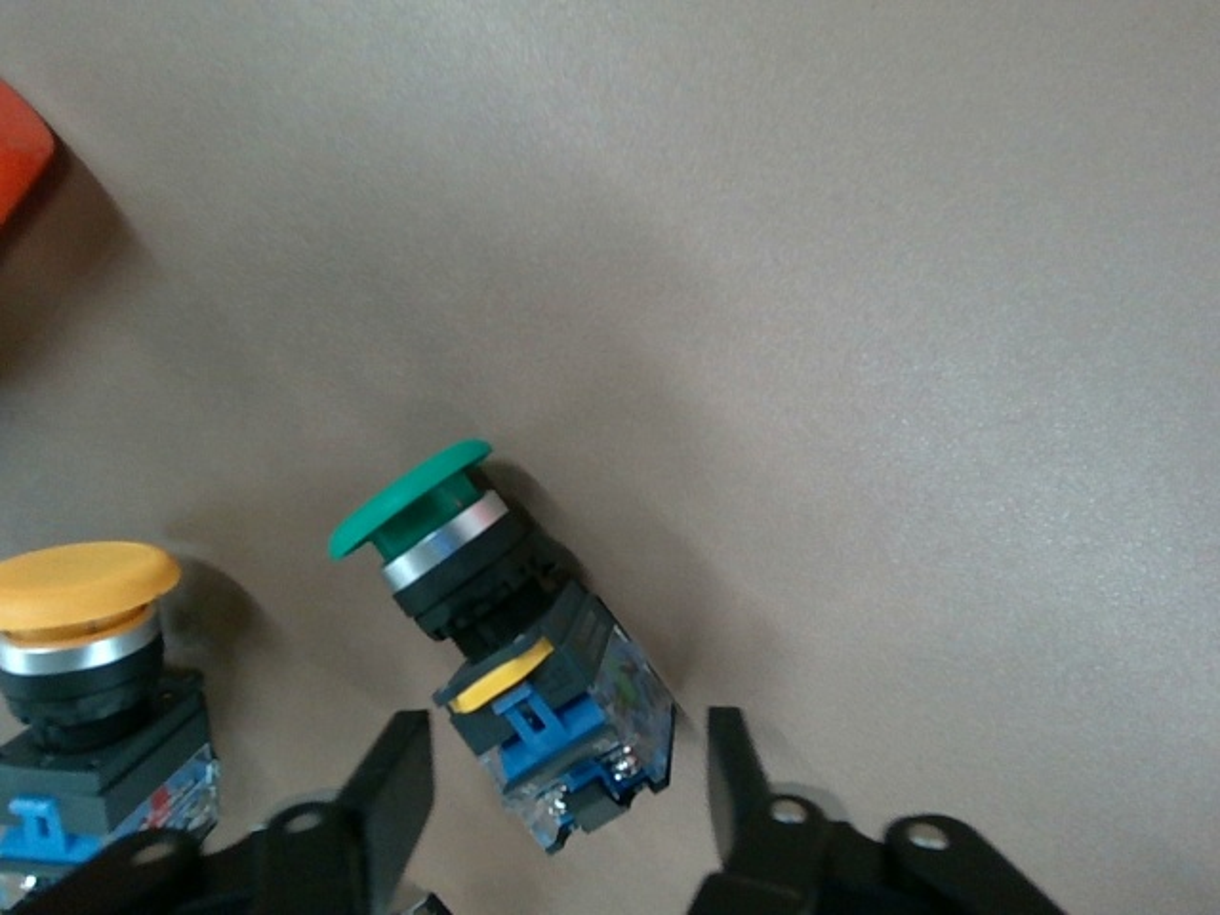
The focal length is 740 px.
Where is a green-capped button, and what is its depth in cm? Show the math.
Pixel: (500, 649)
Edge pixels: (397, 479), (628, 803)
Apparent size = √((628 - 397)² + (803 - 479)²) = 398 px
Physical size ≈ 7.8 cm
Distance = focal length · physical size / apparent size = 740 · 7.8 / 398 = 14.5 cm
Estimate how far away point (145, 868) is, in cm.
10.1
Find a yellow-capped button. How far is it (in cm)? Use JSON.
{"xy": [86, 668], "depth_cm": 15.4}
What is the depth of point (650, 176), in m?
0.154
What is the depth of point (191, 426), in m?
0.175
